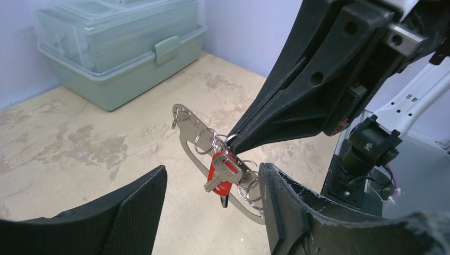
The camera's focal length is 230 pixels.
the red key at (222, 189) z-depth - 18 cm.
camera depth of the red-headed key at (225, 175) - 17 cm.
